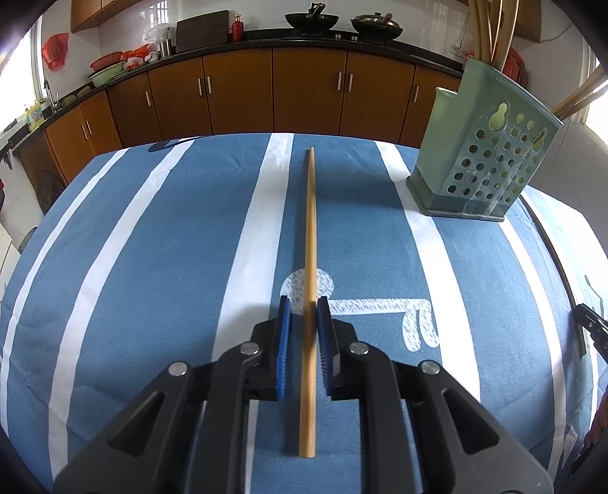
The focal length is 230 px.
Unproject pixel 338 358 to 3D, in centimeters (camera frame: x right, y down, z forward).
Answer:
(1.2, 3.9, 7.5)

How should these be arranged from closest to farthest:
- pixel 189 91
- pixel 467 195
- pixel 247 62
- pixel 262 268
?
pixel 262 268, pixel 467 195, pixel 247 62, pixel 189 91

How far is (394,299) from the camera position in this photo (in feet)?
0.454

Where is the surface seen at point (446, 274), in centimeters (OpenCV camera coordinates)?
(10.8, 2.0, 15.1)

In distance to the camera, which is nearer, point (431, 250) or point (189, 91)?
point (431, 250)

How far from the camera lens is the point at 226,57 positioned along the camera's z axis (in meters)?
0.873

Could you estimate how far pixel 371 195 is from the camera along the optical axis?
7.98 inches

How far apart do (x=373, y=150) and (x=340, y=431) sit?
0.915 feet

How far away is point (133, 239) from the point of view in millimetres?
160

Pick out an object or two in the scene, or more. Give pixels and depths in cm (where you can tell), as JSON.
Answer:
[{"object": "cloth", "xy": [152, 266], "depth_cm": 14.4}, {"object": "cabinets", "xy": [304, 91], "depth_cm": 105.5}, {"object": "holder", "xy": [483, 160], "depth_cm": 14.1}, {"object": "black counter", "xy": [304, 38]}, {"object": "speckled stem", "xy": [365, 308], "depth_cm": 13.4}]

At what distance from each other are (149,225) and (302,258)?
0.447 feet

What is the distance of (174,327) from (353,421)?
0.373ft

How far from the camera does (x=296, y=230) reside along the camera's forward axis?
0.172 meters

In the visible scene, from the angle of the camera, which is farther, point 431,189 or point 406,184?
point 406,184

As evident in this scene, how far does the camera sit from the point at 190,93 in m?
1.010

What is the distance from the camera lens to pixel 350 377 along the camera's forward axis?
69 millimetres

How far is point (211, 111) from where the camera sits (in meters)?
1.125

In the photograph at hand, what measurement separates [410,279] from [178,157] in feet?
0.910
